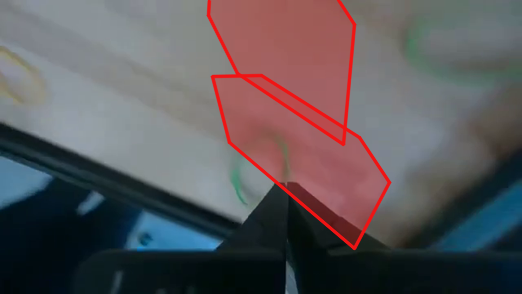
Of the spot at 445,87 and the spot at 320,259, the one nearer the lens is the spot at 320,259.
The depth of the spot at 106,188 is 20.8 cm.
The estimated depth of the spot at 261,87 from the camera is 15.7 cm.
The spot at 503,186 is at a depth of 16.4 cm.
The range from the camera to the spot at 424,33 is 13.2 cm.
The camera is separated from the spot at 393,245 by 21.3 cm.
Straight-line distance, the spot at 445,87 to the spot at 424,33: 3.3 cm.
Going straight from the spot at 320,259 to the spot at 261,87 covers 11.2 cm.
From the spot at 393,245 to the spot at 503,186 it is 8.6 cm.
